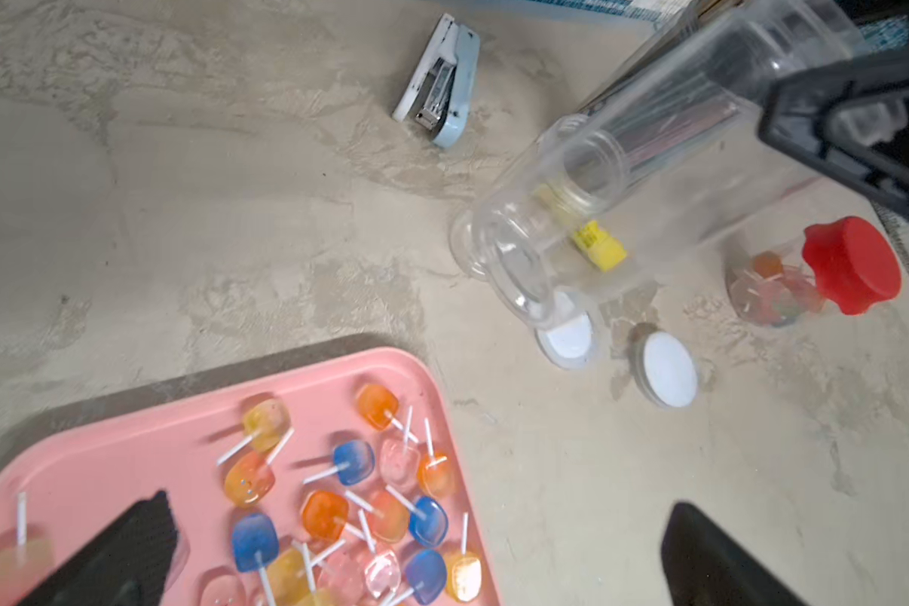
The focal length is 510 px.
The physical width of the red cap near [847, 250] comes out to 6.6 centimetres.
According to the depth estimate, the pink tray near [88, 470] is 22.2 centimetres from the camera.
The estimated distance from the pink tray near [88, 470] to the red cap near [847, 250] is 50.5 centimetres.
